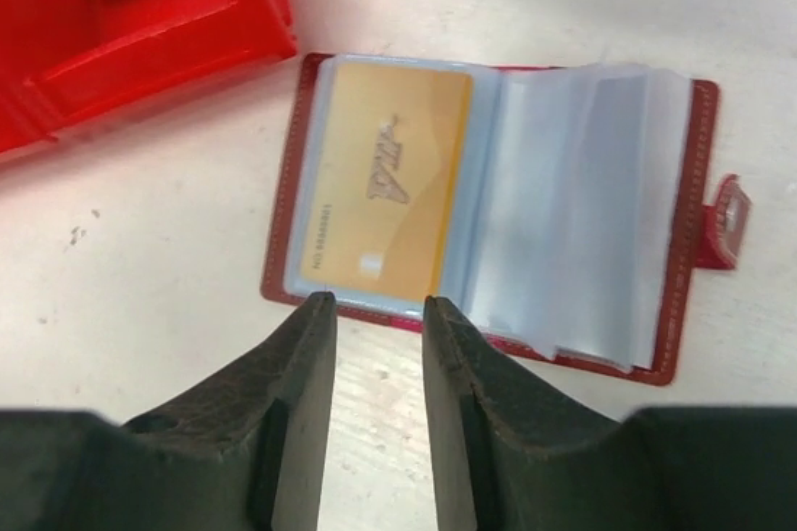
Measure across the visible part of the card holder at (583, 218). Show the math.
Actual span ≈ 16.1 cm
Edges: (283, 156), (703, 235)
Apparent span = √((703 - 283)² + (235 - 156)²) = 427 px
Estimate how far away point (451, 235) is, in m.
0.23
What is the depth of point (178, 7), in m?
0.29
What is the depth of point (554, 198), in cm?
21.7
